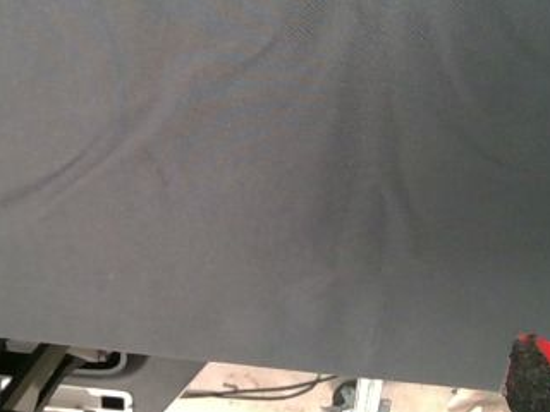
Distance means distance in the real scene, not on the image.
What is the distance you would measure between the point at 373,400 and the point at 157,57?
1.232 meters

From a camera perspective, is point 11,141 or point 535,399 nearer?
point 535,399

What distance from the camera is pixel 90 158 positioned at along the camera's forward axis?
238 mm

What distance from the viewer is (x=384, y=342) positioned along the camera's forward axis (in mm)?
273

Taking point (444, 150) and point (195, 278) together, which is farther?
point (195, 278)

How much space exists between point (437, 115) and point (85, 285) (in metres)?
0.149

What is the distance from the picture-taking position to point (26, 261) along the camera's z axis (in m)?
0.257

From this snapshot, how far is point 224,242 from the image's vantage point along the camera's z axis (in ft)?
0.832

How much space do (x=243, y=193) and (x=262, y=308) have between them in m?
0.051

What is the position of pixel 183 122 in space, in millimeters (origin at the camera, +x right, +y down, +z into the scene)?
(-33, -29, 232)

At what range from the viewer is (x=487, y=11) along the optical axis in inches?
8.47

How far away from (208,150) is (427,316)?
108 mm

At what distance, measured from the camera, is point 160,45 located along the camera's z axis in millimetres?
220

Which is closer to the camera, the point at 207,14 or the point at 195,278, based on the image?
the point at 207,14

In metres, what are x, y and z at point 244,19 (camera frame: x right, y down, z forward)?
(-0.010, -0.061, 0.216)

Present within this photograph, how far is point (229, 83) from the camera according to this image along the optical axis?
0.226m

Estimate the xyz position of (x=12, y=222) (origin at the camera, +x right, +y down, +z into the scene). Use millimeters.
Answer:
(-102, 6, 249)

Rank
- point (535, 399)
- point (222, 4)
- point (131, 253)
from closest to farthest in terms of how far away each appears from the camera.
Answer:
point (535, 399)
point (222, 4)
point (131, 253)

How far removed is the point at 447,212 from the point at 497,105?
0.136 feet

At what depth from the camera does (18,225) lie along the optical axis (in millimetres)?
250

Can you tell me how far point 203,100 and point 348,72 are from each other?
49 millimetres

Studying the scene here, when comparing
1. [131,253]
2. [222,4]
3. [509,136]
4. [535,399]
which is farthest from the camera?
[131,253]

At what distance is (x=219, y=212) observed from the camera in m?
0.248
